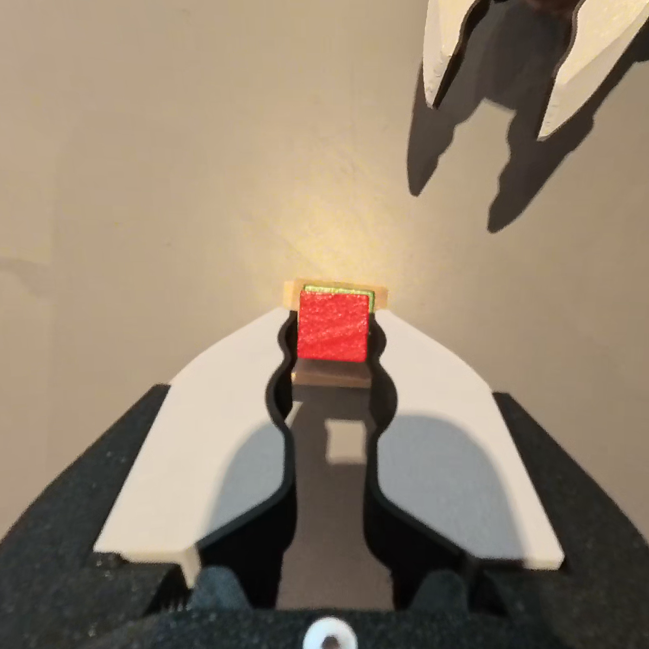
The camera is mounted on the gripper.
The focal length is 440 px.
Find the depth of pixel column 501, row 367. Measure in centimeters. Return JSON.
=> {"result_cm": 25.7}
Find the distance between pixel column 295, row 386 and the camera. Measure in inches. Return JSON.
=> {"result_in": 10.3}
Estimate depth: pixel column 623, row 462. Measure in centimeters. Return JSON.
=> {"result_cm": 24.8}
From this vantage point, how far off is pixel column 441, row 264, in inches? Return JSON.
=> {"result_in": 10.4}
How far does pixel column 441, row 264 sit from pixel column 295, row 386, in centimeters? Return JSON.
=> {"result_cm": 11.5}
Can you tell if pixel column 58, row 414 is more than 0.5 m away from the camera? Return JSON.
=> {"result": false}
